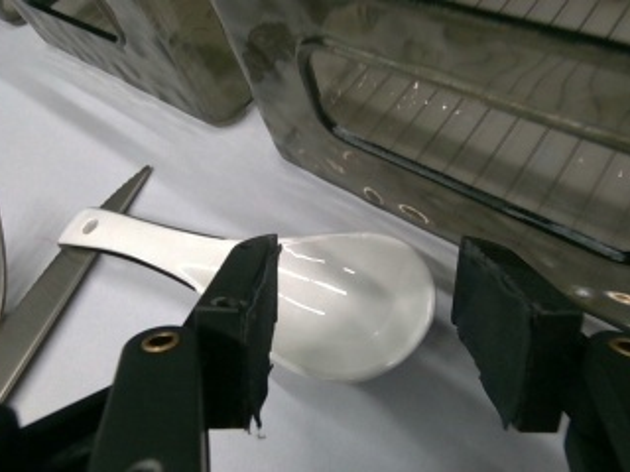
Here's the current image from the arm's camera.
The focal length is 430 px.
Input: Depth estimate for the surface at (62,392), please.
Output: Approx. 5.3 in
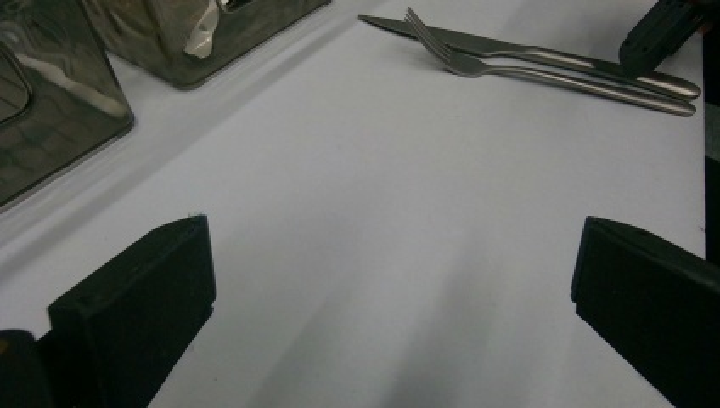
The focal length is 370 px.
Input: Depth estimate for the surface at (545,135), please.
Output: Approx. 8.3 in
